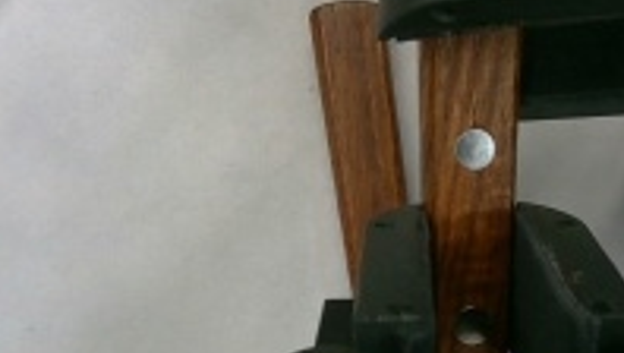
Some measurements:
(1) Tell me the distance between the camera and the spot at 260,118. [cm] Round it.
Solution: ~16cm
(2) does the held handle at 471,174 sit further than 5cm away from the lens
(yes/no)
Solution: Yes
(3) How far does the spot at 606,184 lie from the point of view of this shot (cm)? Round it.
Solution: ~15cm
